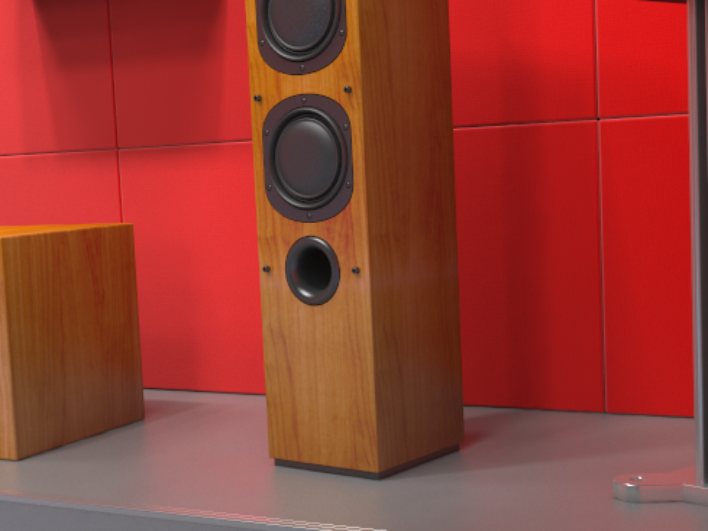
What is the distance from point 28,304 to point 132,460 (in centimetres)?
31

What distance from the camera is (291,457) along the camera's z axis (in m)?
1.90

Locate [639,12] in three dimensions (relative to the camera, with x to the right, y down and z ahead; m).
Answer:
(0.46, -0.41, 2.13)

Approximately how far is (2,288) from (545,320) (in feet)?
3.02

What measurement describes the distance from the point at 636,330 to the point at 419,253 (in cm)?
50

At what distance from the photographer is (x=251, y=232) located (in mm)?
2499

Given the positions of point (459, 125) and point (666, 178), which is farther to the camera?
point (459, 125)

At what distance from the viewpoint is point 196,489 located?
5.90ft

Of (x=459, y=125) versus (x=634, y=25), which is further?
(x=459, y=125)

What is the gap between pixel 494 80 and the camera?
225 centimetres

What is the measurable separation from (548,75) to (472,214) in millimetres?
274

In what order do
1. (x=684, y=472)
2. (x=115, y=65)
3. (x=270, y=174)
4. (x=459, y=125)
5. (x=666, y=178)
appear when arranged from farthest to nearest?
(x=115, y=65) → (x=459, y=125) → (x=666, y=178) → (x=270, y=174) → (x=684, y=472)

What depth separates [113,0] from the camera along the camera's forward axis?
260cm

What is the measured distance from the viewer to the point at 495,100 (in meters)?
2.25

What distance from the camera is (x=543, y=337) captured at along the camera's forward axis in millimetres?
2252

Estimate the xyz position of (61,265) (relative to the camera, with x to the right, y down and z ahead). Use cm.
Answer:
(-49, 0, 212)

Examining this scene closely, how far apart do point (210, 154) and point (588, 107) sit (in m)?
0.76

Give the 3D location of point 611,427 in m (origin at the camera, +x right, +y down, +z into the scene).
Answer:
(0.42, 0.26, 2.10)

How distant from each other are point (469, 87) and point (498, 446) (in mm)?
653

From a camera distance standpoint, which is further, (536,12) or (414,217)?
(536,12)

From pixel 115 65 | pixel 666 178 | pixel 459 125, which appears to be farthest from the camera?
pixel 115 65

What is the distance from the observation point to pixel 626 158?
7.08 ft

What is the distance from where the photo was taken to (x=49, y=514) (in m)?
1.77
